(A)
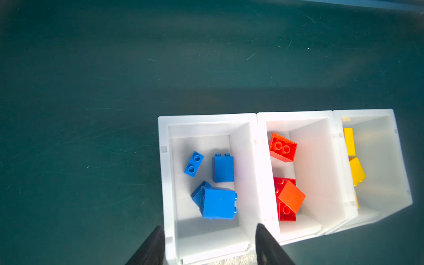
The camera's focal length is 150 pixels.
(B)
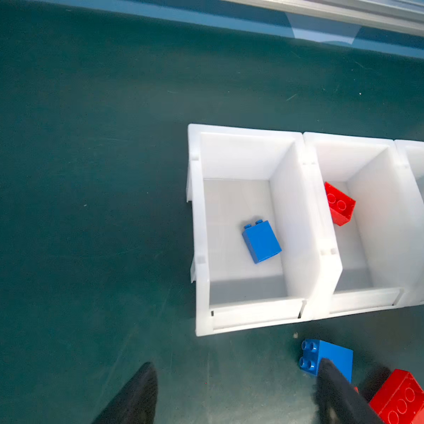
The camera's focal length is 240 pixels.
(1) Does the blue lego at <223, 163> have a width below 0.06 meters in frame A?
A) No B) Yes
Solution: B
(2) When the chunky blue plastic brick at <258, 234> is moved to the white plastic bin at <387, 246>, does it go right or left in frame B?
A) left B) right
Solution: B
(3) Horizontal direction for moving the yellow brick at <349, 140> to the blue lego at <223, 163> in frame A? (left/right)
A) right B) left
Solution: B
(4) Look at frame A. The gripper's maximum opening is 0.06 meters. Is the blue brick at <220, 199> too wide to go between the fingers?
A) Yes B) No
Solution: B
